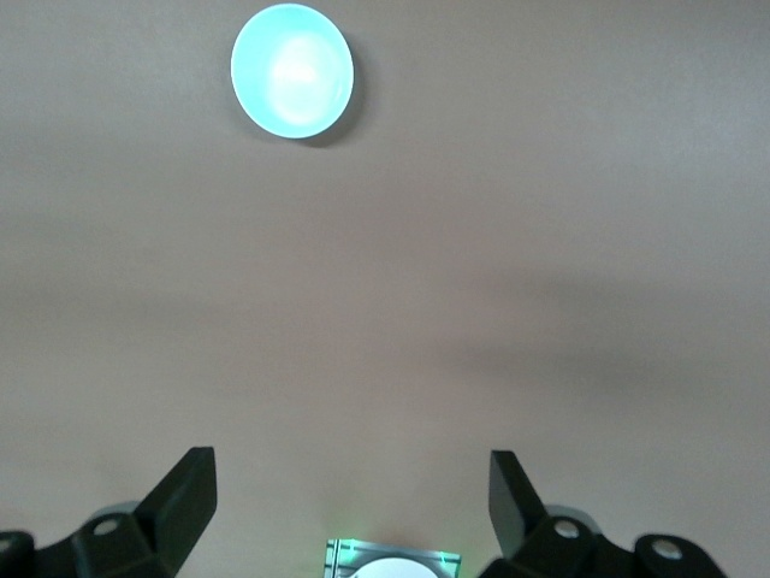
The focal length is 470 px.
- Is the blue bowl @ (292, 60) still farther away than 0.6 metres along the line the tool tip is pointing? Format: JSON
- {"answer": false}
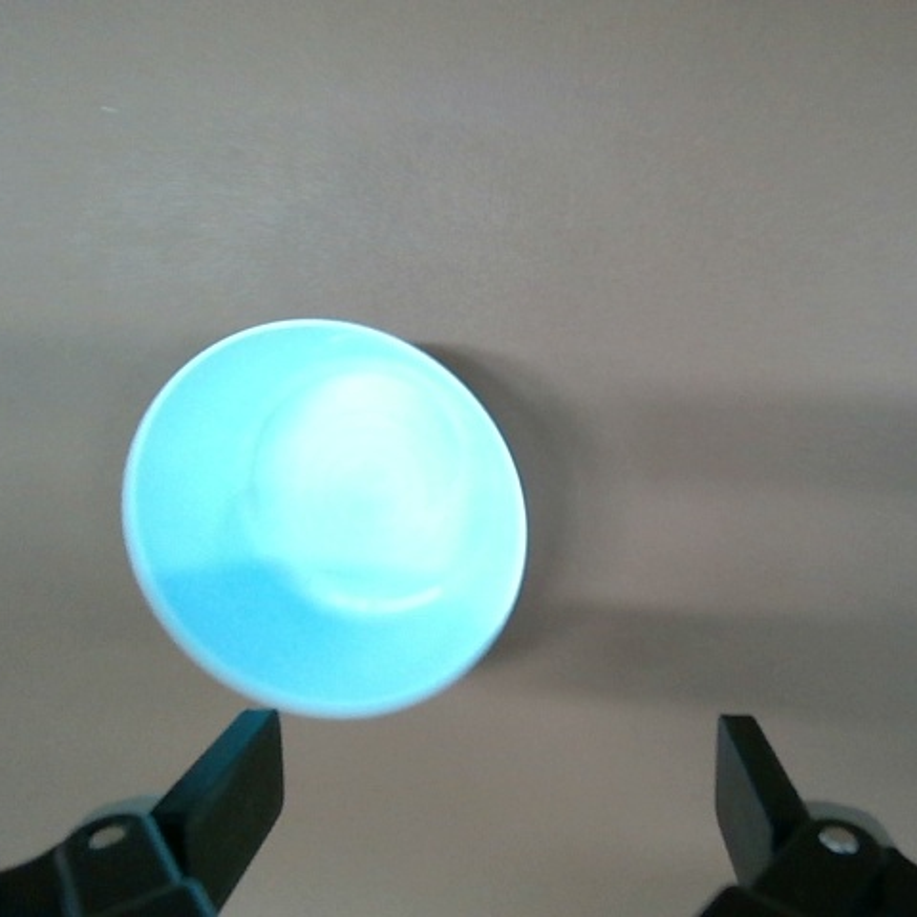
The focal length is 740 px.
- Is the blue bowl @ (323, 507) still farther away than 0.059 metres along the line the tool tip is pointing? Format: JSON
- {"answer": true}
